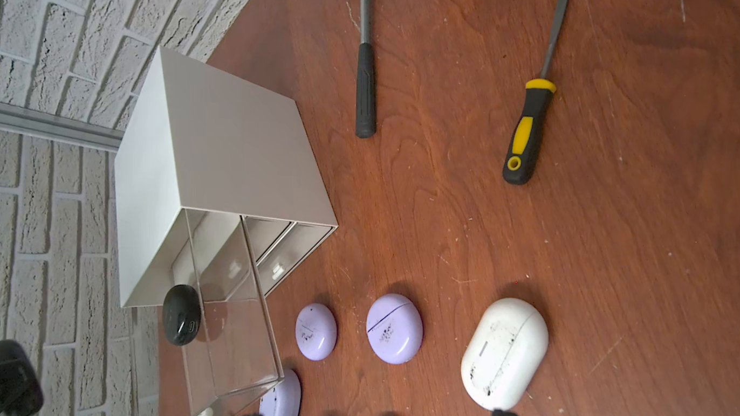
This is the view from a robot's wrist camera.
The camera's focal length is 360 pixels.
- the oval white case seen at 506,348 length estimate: 65 millimeters.
